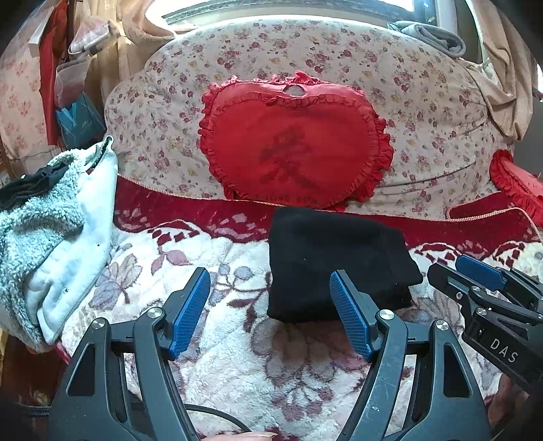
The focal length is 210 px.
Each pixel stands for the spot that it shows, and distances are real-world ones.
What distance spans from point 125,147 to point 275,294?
69.7 cm

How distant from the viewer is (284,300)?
20.4 centimetres

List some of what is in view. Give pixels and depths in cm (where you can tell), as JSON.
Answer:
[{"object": "red heart cushion", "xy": [291, 149], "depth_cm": 38.0}, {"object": "beige cloth", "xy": [499, 84]}, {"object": "floral blanket", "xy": [230, 359], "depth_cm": 19.9}, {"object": "black pants", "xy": [335, 261], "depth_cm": 24.6}]

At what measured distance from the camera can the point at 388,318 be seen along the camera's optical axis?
68mm

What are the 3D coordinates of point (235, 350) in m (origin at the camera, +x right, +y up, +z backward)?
(-0.039, -0.148, -0.207)

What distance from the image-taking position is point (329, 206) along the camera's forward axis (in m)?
0.447

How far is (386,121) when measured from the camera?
45.6cm

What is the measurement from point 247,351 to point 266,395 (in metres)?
0.058

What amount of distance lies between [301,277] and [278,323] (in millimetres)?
67

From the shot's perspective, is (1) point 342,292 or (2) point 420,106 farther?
(2) point 420,106

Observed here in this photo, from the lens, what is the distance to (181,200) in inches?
17.61

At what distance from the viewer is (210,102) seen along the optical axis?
0.401 meters

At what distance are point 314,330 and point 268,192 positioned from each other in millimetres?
294

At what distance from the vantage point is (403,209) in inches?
18.96

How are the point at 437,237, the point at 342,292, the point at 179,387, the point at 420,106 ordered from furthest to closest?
the point at 420,106
the point at 437,237
the point at 179,387
the point at 342,292

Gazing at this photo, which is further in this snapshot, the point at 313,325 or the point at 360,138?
the point at 360,138

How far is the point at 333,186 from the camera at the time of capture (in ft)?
1.358

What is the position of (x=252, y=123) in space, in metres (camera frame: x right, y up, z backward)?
(-0.032, 0.191, -0.370)
